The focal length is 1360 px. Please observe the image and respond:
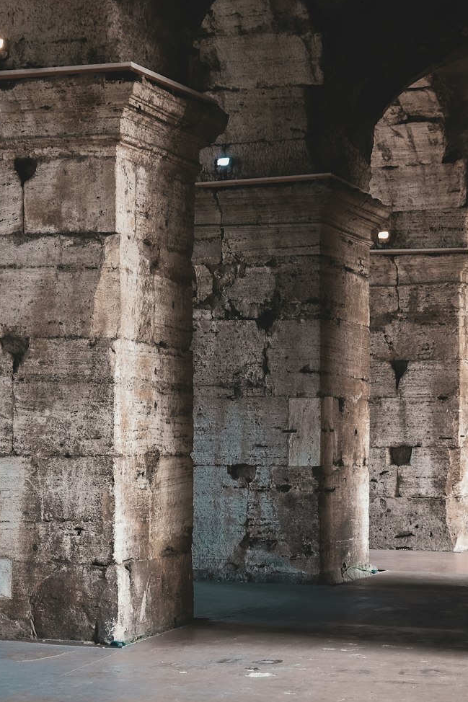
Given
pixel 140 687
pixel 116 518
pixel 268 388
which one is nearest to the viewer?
pixel 140 687

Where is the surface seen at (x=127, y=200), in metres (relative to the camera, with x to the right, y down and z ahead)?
(-0.54, -0.78, 6.98)

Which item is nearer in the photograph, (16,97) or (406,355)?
(16,97)

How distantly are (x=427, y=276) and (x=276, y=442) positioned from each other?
344 cm

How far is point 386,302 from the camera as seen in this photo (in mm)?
12692

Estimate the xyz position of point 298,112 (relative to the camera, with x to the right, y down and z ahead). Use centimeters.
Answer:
(46, -168, 962)

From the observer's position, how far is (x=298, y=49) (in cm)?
950

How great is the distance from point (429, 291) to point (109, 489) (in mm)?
6393

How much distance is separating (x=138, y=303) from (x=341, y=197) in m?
3.03

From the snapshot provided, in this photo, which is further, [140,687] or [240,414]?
[240,414]

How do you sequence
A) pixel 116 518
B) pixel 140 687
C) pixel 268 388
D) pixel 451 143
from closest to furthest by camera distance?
pixel 140 687 < pixel 116 518 < pixel 268 388 < pixel 451 143

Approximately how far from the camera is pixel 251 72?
9.68 metres

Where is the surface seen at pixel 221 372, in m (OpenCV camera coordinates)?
(-0.09, 0.16, 9.92)

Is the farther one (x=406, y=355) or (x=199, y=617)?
(x=406, y=355)

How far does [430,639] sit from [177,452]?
1678 millimetres

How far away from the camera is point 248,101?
32.0 ft

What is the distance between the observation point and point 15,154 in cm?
704

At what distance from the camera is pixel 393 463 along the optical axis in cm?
1262

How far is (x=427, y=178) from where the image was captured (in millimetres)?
12425

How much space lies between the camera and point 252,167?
32.0ft

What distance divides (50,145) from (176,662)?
2.68 m

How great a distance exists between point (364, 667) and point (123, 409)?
1.77 meters

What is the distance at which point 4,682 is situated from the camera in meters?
5.69
